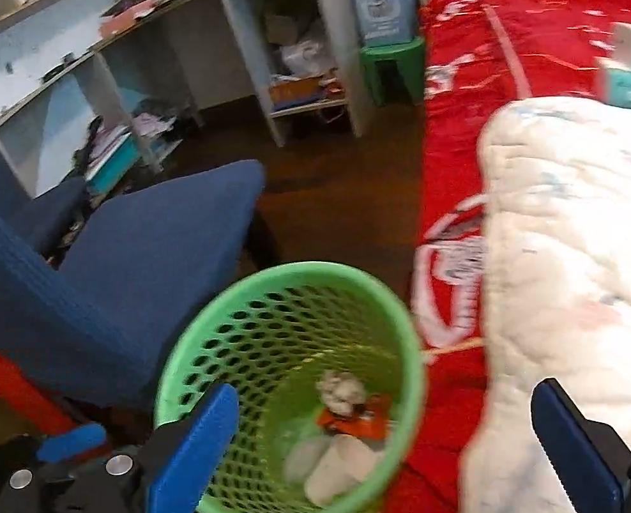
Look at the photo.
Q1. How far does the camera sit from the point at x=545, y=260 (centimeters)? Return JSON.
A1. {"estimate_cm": 21.8}

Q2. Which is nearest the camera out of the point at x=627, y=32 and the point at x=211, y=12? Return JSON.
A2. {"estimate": "point at x=627, y=32"}

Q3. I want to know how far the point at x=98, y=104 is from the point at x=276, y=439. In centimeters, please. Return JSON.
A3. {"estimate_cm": 183.9}

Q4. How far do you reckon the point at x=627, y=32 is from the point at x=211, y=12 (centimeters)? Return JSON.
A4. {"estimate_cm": 193.6}

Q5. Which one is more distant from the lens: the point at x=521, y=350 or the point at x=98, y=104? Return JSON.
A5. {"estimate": "point at x=98, y=104"}

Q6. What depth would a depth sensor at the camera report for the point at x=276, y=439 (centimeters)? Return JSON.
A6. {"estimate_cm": 50.3}

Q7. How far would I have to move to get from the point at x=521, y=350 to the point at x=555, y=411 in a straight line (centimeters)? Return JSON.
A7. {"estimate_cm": 13.1}

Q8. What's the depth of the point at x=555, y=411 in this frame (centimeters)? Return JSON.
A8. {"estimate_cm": 8.3}

